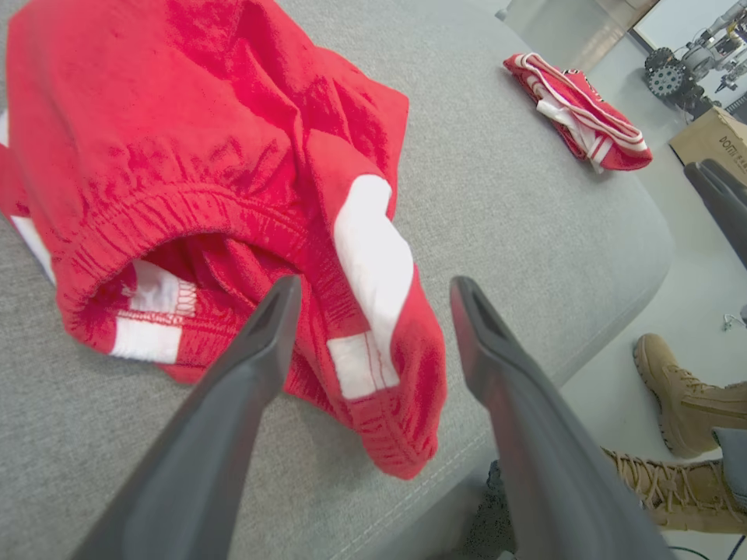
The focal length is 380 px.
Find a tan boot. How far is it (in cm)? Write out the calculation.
Position in the image: (683, 491)
Opposite edges: (681, 529), (686, 464)
Apparent size = √((686 - 681)² + (529 - 464)²) = 65 px
Real size ≈ 9.4 cm
Distance from the camera = focal length × real size / apparent size = 380 × 9.4 / 65 = 55.0 cm
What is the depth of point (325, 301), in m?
0.156
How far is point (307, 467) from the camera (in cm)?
16.3
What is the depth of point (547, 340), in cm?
28.1
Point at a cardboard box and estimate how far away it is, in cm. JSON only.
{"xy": [717, 138], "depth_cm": 157.3}
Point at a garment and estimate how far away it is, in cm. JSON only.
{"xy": [185, 156], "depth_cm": 13.2}
